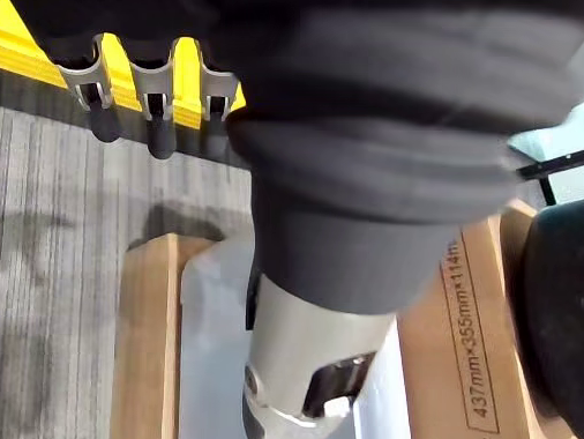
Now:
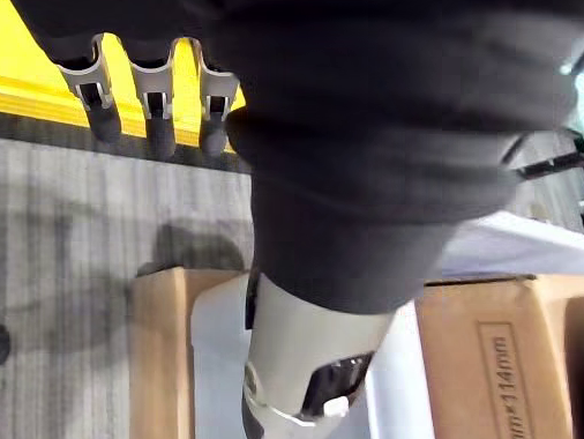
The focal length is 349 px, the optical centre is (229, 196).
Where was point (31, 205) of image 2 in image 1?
[31, 172]
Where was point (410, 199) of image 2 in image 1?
on the gripper
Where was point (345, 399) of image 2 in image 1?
on the gripper
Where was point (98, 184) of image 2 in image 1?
[96, 160]
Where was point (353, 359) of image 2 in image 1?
on the gripper
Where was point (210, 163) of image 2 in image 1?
[202, 152]
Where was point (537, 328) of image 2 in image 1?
[478, 234]
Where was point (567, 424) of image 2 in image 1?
[502, 305]
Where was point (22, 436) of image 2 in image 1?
[6, 392]
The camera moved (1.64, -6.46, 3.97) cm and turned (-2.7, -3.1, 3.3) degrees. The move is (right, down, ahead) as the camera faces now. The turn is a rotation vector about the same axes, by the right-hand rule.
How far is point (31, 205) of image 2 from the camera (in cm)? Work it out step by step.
Match in image 1: (31, 172)
Lens distortion: small
Corrected for the turn = (31, 172) rotated by (2.7, 3.1, -3.3) degrees = (53, 167)
Parallax in y = 167 - 205 = -38 px
Pixels from centre = 167 - 196 = -29 px
Depth = (focal length * move down - pixels from centre * move ahead) / parallax = (349 * (-6.46) - (-29) * 3.97) / (-38) = (-2254.54 - (-115.13)) / (-38) = -2139.41 / (-38) = 56.3 cm
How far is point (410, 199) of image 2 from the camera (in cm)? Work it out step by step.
Match in image 1: it moves with the camera, so can't triangulate
Depth by eye ≈ 6.1 cm
